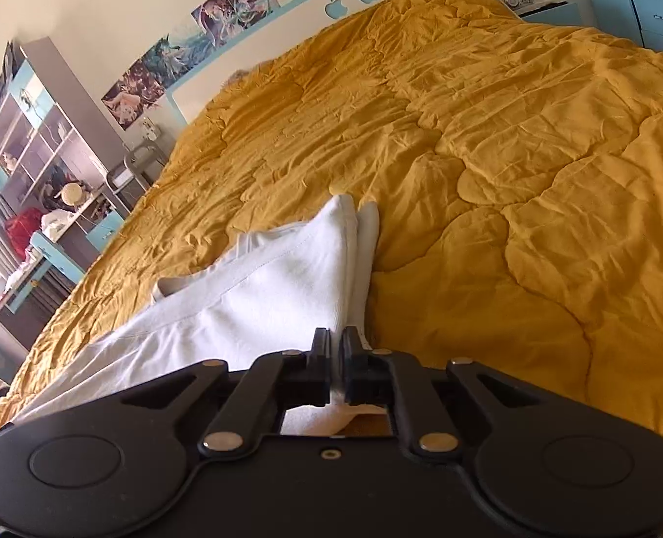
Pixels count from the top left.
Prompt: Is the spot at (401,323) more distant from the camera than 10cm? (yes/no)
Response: yes

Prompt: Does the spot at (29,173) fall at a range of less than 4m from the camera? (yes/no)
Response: yes

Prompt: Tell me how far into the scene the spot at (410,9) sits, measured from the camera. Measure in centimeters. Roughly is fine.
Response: 115cm

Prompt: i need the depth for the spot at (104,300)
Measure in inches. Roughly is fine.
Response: 27in

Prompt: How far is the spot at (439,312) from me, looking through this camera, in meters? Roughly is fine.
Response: 0.22m

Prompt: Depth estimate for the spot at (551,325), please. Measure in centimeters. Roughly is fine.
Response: 17cm

